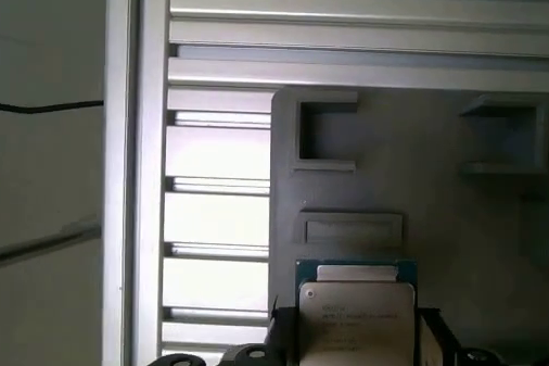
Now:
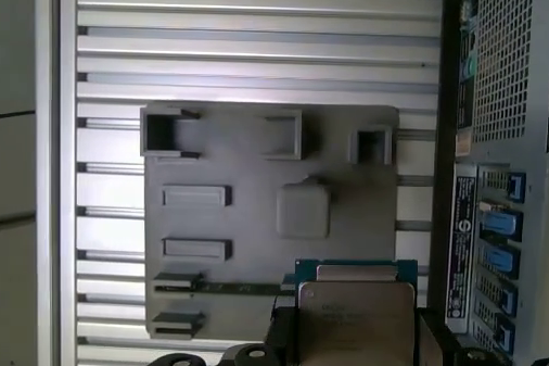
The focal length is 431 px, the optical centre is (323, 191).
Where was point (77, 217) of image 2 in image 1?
[163, 259]
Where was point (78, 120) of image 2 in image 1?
[168, 113]
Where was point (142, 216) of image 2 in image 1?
[264, 256]
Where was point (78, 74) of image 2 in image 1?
[170, 45]
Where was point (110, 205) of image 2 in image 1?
[212, 241]
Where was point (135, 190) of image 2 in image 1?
[251, 218]
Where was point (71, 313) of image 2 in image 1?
out of view
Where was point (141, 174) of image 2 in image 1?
[262, 194]
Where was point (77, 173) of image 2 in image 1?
[164, 191]
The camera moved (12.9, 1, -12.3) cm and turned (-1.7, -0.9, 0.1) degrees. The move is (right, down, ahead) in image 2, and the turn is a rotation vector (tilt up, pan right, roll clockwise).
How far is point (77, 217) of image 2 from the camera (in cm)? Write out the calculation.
Match in image 1: (163, 259)
Lens distortion: small
With the camera's turn undone = (163, 259) rotated by (1.7, 0.9, -0.1) degrees = (171, 246)
Parallax in x = 171 - 77 = 94 px
Pixels from centre = 171 - 323 = -152 px
Depth = (focal length * move right - pixels from centre * move ahead) / parallax = (431 * 12.9 - (-152) * (-12.3)) / 94 = (5559.9 - 1869.6) / 94 = 3690.3 / 94 = 39.3 cm
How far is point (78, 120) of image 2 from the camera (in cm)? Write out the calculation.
Match in image 1: (168, 113)
Lens distortion: small
With the camera's turn undone = (168, 113) rotated by (1.7, 0.9, -0.1) degrees = (175, 100)
Parallax in x = 175 - 78 = 97 px
Pixels from centre = 175 - 323 = -148 px
Depth = (focal length * move right - pixels from centre * move ahead) / parallax = (431 * 12.9 - (-148) * (-12.3)) / 97 = (5559.9 - 1820.4) / 97 = 3739.5 / 97 = 38.6 cm
